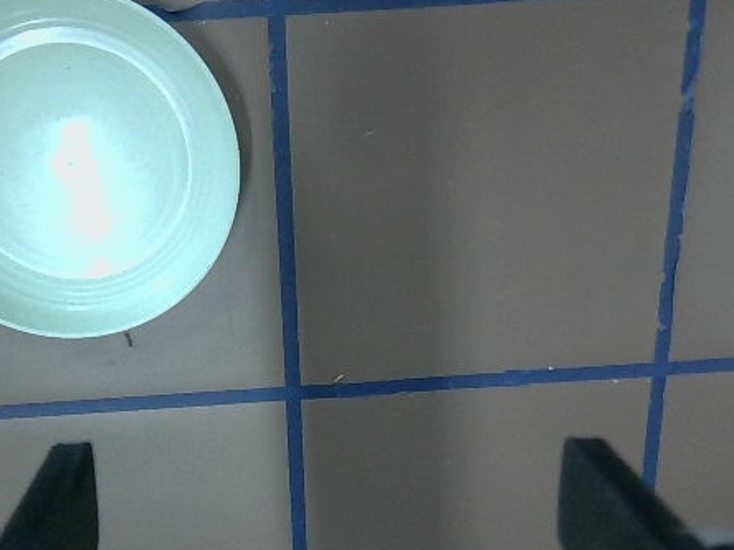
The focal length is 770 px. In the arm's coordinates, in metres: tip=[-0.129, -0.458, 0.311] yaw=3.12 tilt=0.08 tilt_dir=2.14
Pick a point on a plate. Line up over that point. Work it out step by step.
Plate: at (61, 151)
Where the gripper would land: (278, 193)
Offset right in the picture ≈ -0.124 m
Offset up in the picture ≈ 0.029 m
Picture right, in the arm's axes = (cos(yaw), sin(yaw)) = (cos(3.12), sin(3.12)) = (-1.000, 0.022)
Picture up, in the arm's axes = (-sin(yaw), cos(yaw)) = (-0.022, -1.000)
Move = offset right × picture right + offset up × picture up = -0.124 × (-1.000, 0.022) + 0.029 × (-0.022, -1.000) = (0.123, -0.032) m
Goal = tip + move = (-0.129, -0.458) + (0.123, -0.032) = (-0.006, -0.490) m
Length of the move = √(0.123² + (-0.032)²) = 0.127 m
Lined up already (within 0.02 m)? 0.127 ≥ 0.02, so no
